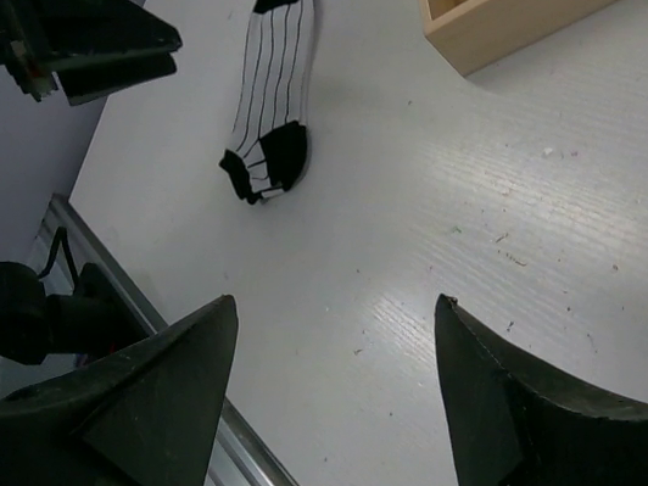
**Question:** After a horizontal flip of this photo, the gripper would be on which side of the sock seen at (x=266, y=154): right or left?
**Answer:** Left.

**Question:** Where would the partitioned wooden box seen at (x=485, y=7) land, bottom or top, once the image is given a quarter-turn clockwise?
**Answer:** Bottom.

